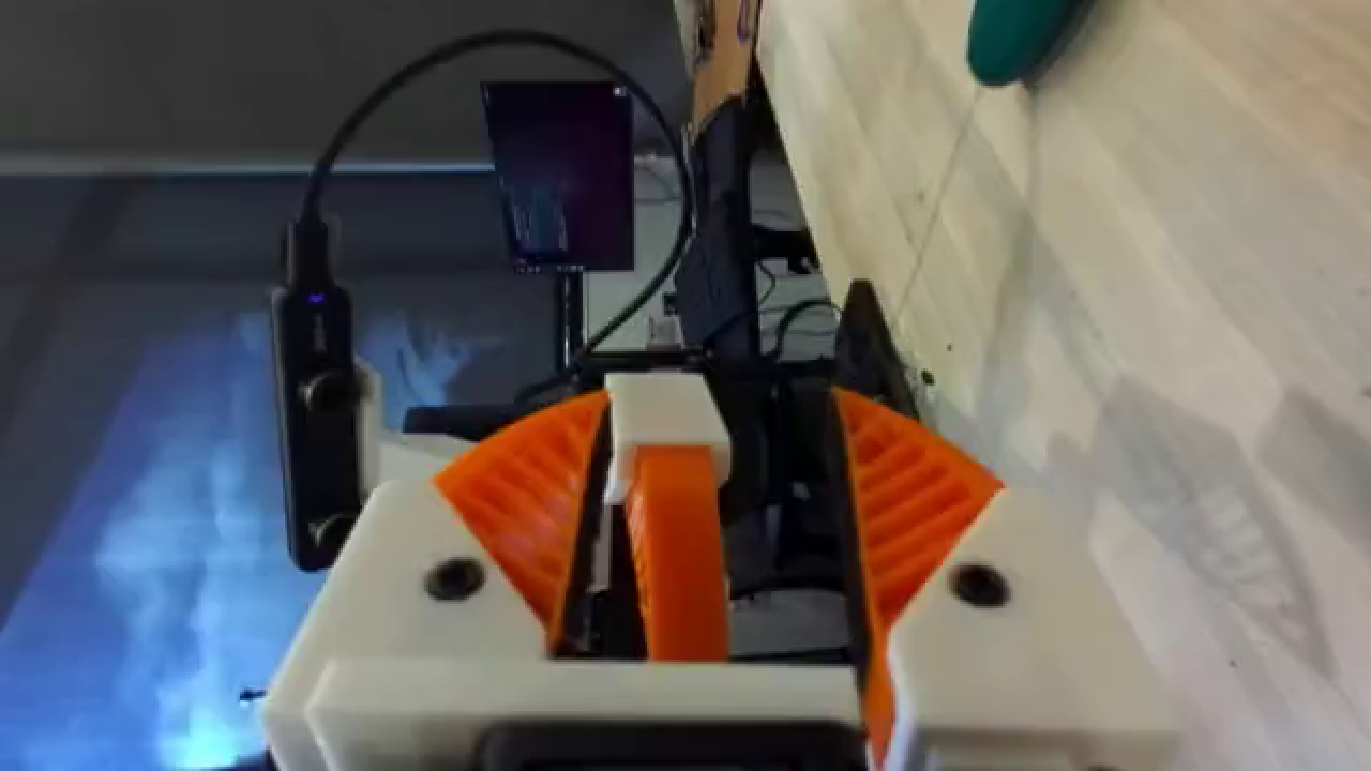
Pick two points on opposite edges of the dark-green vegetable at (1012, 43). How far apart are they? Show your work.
Actual size ≈ 3.5 cm
Opposite edges: (967, 43), (1061, 43)
Size in the image = 1061 − 967 = 94 px
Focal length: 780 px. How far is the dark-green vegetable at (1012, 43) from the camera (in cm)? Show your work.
Distance from the camera = focal length × actual size / size in the image = 780 × 3.5 / 94 = 29.0 cm
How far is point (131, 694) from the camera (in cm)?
218.2
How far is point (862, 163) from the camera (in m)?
0.525
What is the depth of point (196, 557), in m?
2.384
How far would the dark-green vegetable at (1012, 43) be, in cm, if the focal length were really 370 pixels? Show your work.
Distance from the camera = focal length × actual size / size in the image = 370 × 3.5 / 94 = 13.8 cm
